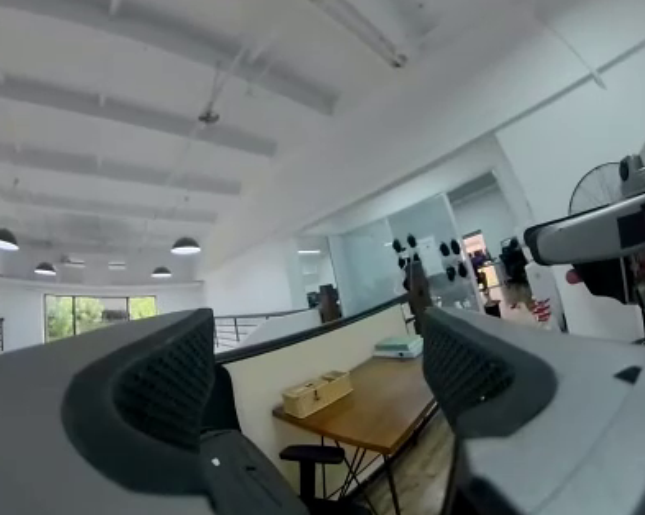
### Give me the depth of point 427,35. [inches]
I'd estimate 69.1 in.

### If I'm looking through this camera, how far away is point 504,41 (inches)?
Roughly 57.5 in from the viewpoint.

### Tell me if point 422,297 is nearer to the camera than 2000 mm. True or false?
false

